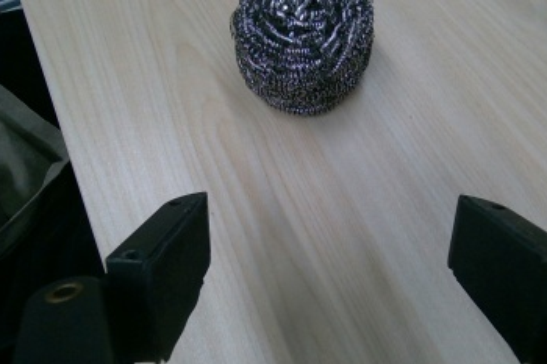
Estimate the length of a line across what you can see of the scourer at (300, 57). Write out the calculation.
Real size: about 5.5 cm
Endpoints: (236, 57), (369, 57)
Size in pixels = 369 - 236 = 133 px
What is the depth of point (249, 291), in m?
0.139
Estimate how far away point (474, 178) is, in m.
0.148
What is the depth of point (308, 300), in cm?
13.7
